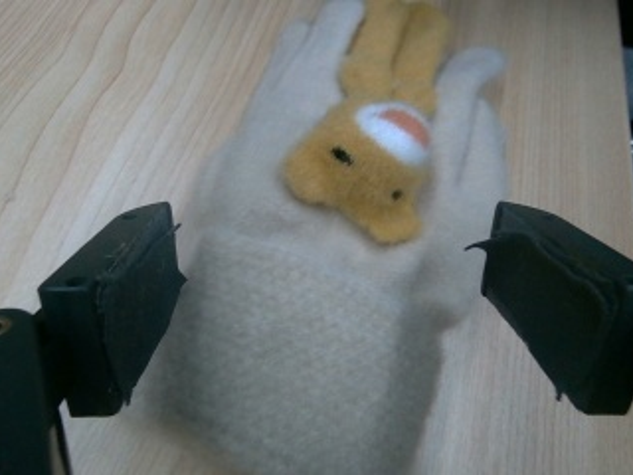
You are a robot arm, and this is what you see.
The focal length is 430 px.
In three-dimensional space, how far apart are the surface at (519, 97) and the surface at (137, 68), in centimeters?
around 17 centimeters

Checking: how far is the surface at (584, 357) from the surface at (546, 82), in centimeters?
around 18 centimeters

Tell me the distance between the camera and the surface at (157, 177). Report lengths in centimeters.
around 16 centimeters

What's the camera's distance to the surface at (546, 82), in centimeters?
around 21 centimeters

